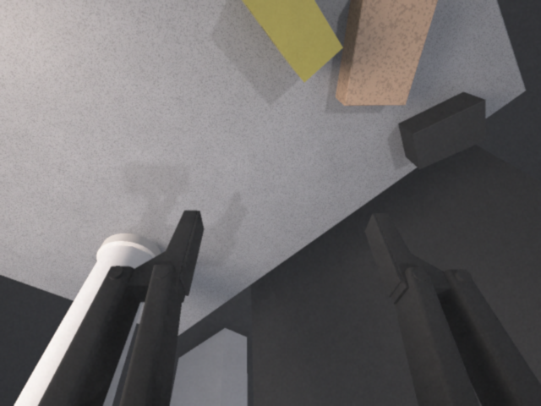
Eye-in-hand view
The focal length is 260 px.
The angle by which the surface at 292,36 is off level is 0°.
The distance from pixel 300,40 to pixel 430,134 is 19 cm.
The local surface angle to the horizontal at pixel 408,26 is 0°.
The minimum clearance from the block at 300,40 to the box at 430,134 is 14 cm.
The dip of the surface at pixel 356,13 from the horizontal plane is 89°.
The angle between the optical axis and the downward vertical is 36°.
